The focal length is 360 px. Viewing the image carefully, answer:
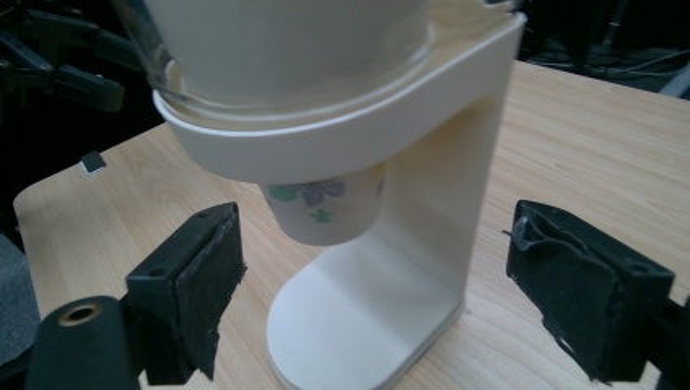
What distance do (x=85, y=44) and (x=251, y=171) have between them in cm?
32.4

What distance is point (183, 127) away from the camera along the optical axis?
0.10 m

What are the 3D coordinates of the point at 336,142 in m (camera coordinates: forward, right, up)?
(0.092, -0.002, 0.014)

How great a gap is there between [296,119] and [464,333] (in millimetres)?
201

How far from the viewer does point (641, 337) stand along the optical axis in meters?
0.06

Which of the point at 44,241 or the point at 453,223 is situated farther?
the point at 44,241

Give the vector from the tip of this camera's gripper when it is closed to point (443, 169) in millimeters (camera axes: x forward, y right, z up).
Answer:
(57, 38, 18)

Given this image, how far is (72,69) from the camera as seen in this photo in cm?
27.0

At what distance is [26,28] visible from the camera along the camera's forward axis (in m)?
0.28

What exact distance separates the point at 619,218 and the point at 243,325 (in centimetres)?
30.3

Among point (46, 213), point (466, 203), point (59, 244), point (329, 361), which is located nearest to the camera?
point (466, 203)

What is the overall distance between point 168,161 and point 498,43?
0.40 m

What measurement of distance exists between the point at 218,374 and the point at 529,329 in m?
0.20

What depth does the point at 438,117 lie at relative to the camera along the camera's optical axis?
0.11 meters

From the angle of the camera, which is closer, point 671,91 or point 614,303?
point 614,303

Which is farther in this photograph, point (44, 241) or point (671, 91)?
point (671, 91)

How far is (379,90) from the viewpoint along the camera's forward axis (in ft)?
0.32

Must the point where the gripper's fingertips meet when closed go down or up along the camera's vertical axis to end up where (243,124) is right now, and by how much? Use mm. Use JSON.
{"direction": "up", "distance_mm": 25}

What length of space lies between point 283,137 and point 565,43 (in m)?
1.81

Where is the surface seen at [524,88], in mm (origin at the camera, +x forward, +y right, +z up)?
(433, 222, 131)

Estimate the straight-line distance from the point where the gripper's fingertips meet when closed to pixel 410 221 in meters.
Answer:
0.11

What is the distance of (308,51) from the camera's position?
0.09m

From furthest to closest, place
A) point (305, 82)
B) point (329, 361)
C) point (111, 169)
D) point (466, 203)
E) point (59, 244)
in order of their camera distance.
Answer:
point (111, 169), point (59, 244), point (329, 361), point (466, 203), point (305, 82)

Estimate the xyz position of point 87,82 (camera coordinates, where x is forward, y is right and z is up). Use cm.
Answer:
(27.1, -19.9, 8.7)

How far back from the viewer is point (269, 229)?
320mm

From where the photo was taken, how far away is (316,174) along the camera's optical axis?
0.10 meters

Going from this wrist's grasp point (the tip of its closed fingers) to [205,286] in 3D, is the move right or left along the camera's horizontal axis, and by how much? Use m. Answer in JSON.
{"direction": "left", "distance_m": 0.038}
